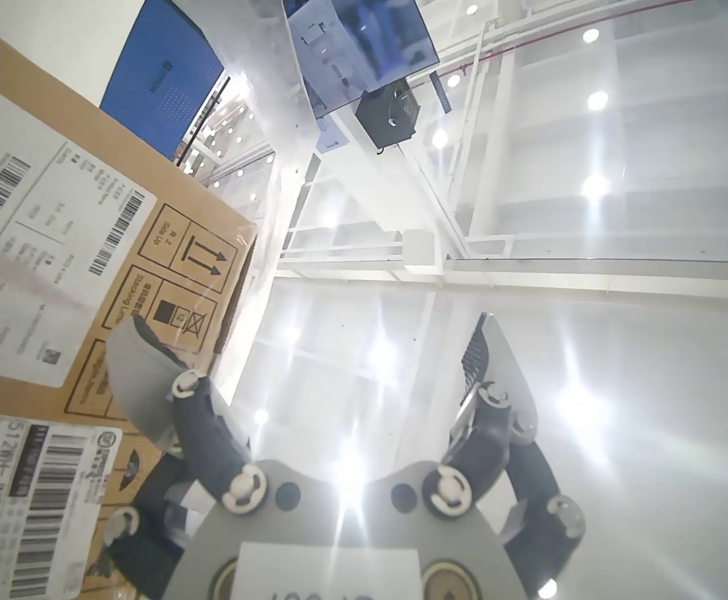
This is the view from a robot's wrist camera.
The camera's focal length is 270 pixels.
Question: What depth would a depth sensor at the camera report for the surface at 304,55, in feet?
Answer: 7.3

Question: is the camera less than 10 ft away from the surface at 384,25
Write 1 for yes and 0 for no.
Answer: 1

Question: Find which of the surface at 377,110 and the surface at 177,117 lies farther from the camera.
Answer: surface at 377,110

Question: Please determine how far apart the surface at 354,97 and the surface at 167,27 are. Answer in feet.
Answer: 6.8

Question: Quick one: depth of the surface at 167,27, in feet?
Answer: 8.1

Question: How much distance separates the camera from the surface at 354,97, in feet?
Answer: 8.2

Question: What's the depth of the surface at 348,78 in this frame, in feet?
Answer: 7.7

